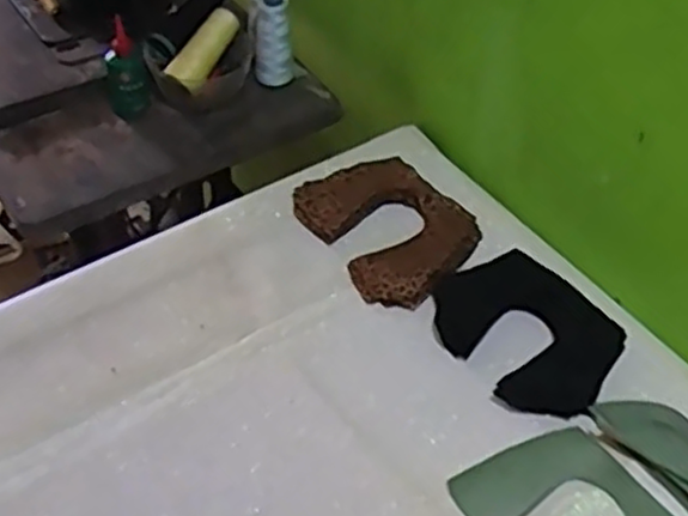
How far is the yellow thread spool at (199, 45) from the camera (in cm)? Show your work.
Edge pixels: (236, 14), (178, 83)
Actual size ≈ 10.3 cm
Apparent size = √((236 - 178)² + (83 - 14)²) = 90 px
Focal length ≈ 830 px
Distance from the camera = focal length · actual size / apparent size = 830 · 10.3 / 90 = 95.0 cm
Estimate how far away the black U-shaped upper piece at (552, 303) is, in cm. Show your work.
Edge pixels: (445, 278), (594, 403)
Actual size ≈ 17.3 cm
Apparent size = √((594 - 445)² + (403 - 278)²) = 194 px
Distance from the camera = focal length · actual size / apparent size = 830 · 17.3 / 194 = 74.0 cm
